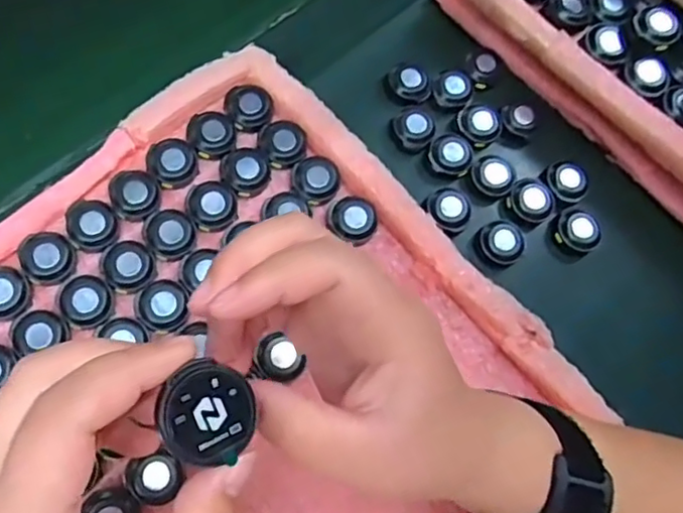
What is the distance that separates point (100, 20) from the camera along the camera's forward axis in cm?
50.5

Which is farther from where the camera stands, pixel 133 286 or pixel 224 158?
pixel 224 158

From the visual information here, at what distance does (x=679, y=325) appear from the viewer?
46.2 cm

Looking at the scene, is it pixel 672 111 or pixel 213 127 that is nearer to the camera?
pixel 213 127

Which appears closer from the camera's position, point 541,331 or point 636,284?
point 541,331

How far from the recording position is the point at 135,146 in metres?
0.368

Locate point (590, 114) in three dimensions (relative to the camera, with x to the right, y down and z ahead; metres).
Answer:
(0.168, -0.097, 0.450)

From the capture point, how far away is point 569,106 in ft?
1.500

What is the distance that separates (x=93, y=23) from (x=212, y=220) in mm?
255

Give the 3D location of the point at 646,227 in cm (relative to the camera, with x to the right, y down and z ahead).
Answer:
(21.0, -2.0, 46.4)

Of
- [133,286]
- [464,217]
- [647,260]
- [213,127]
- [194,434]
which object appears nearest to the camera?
[194,434]

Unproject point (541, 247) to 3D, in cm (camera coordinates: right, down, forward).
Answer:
(13.4, -0.6, 44.3)

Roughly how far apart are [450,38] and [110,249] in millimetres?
285

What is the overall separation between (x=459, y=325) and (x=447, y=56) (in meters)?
0.195

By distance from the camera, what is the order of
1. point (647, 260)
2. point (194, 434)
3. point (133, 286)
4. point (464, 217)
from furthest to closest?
point (647, 260) → point (464, 217) → point (133, 286) → point (194, 434)

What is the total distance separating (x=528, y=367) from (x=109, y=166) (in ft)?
0.897

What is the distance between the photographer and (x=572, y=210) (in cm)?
44.7

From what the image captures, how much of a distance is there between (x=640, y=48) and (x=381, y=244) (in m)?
0.220

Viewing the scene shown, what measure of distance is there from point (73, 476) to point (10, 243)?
0.227 meters

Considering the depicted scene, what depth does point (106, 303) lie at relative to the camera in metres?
0.339

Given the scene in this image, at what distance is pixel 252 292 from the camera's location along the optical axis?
18.9 cm

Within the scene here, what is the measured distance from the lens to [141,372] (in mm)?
169

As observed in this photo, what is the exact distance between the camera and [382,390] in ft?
0.705
